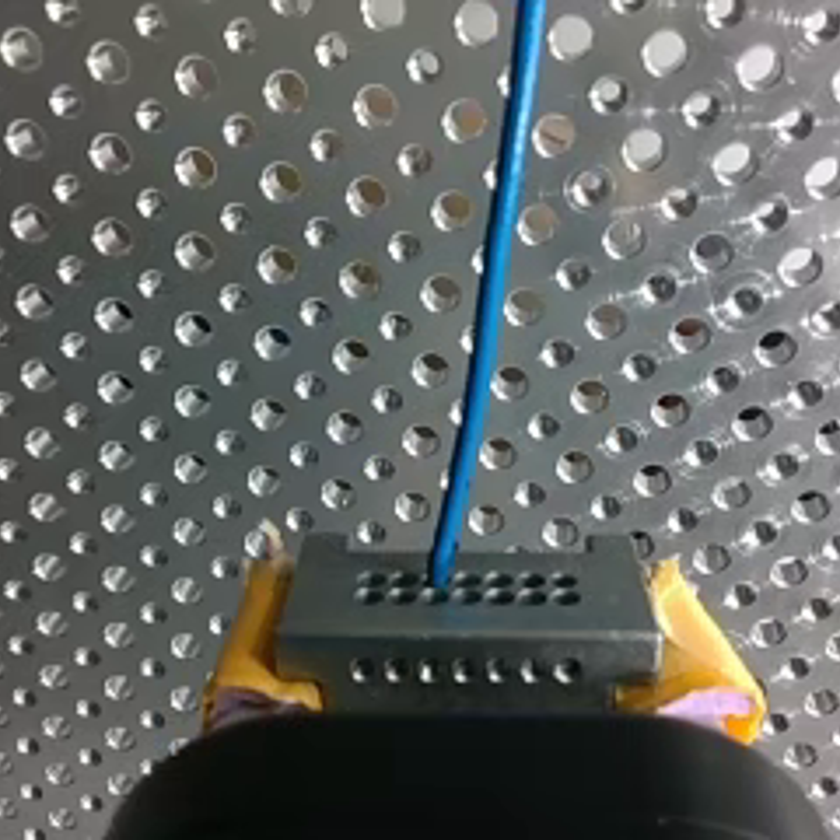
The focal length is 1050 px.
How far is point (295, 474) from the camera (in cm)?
27.9
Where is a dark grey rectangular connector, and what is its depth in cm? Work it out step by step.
Location: (523, 638)
Endpoints: (281, 623), (656, 623)
Span in the image = 656 - 281 = 375 px
True span ~ 4.1 cm
Depth = focal length * true span / span in the image = 1050 * 4.1 / 375 = 11.5 cm
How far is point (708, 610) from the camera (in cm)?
28.6
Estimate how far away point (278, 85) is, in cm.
23.4
